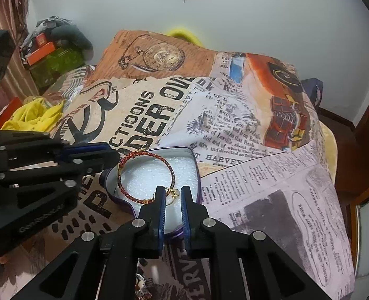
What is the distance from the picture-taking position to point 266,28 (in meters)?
0.851

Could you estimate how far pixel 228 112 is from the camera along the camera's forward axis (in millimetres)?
258

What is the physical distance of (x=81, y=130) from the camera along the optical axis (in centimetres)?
22.2

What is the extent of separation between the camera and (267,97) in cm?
38.1

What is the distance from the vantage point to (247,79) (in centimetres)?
43.2

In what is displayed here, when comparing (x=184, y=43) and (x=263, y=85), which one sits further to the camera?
(x=184, y=43)

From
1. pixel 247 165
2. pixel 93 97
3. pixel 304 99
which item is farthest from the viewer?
pixel 304 99

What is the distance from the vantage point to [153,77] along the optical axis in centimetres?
37.5

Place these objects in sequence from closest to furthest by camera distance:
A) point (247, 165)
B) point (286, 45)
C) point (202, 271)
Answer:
point (202, 271)
point (247, 165)
point (286, 45)

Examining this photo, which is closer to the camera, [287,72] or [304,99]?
[304,99]

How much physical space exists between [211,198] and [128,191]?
0.289 ft

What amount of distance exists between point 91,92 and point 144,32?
1.048ft

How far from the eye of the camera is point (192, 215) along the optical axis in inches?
3.26

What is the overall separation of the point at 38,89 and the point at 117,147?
1.822m

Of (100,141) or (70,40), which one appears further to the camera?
(70,40)

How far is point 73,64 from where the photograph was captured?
1.162 meters

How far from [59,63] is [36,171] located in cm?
161.5

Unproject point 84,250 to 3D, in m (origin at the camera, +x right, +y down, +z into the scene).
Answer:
(-0.040, 0.042, 0.048)

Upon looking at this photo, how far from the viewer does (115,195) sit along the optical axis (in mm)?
145

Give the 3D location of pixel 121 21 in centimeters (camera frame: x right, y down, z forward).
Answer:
(-50.8, -111.5, 98.8)

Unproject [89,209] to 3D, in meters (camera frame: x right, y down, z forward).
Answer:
(-0.110, 0.070, 0.158)

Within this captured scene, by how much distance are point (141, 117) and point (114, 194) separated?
139 millimetres

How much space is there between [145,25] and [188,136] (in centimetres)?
132.5
